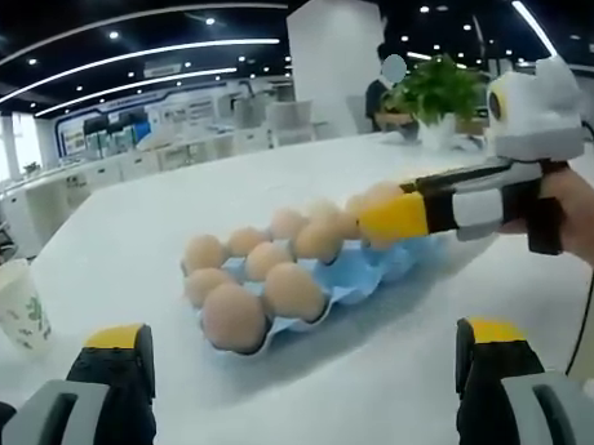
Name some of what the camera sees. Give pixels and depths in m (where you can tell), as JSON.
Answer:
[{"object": "paper cup", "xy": [14, 303]}, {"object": "blue egg tray", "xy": [355, 275], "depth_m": 0.225}]

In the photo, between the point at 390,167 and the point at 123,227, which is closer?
the point at 123,227

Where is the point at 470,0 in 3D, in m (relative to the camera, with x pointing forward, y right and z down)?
(2.630, 2.845, -3.507)

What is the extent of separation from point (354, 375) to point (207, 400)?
0.320 ft

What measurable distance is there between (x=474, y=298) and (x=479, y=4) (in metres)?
5.237

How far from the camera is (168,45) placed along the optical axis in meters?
3.723

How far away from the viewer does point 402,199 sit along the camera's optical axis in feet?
0.548

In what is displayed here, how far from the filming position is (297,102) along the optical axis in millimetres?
3071

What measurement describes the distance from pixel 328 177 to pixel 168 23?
4.614m

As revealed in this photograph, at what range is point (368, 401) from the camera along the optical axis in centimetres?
13.7

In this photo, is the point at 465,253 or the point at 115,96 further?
the point at 115,96

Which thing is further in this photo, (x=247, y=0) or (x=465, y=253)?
(x=247, y=0)

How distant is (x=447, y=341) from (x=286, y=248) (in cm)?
15.1

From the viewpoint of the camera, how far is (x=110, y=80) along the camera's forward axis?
13.347 feet

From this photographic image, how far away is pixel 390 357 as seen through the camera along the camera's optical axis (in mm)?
166

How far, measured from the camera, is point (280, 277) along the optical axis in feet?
0.590

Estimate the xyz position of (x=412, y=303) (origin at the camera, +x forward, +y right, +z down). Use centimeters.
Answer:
(21.3, 9.8, 7.1)

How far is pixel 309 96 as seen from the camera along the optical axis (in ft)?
12.476
